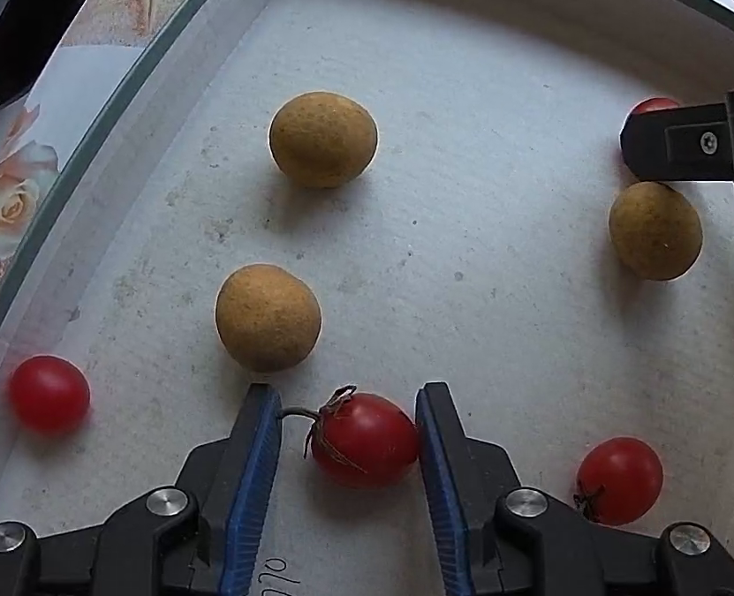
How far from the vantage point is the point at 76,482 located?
12.7cm

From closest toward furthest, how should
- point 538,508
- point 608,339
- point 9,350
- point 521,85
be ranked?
1. point 538,508
2. point 9,350
3. point 608,339
4. point 521,85

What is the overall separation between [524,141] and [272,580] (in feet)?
0.461

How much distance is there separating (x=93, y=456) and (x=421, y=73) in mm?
149

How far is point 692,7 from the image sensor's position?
0.142m

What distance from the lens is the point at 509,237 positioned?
146 millimetres

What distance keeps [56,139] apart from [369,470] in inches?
5.81

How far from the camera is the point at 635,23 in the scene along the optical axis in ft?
0.516

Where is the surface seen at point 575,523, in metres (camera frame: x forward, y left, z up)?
(0.075, -0.032, -0.035)

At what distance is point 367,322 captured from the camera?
0.456ft

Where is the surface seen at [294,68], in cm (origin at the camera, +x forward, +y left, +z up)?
(16.3, 2.3, 7.3)

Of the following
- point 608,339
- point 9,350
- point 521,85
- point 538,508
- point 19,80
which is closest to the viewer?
point 538,508

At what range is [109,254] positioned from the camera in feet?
0.477

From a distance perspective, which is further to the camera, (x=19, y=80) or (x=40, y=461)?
(x=19, y=80)

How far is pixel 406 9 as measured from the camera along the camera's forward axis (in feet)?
0.556

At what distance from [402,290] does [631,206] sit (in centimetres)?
6.5

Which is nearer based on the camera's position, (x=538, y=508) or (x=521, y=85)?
(x=538, y=508)

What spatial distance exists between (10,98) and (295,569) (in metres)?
0.648

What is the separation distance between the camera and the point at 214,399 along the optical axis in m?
0.134

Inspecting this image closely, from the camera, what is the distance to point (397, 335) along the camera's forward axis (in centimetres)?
13.8

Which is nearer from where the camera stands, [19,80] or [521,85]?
[521,85]

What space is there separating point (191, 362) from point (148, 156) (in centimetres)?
6.2

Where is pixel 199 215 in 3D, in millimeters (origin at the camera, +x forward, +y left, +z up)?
(148, 48, 23)
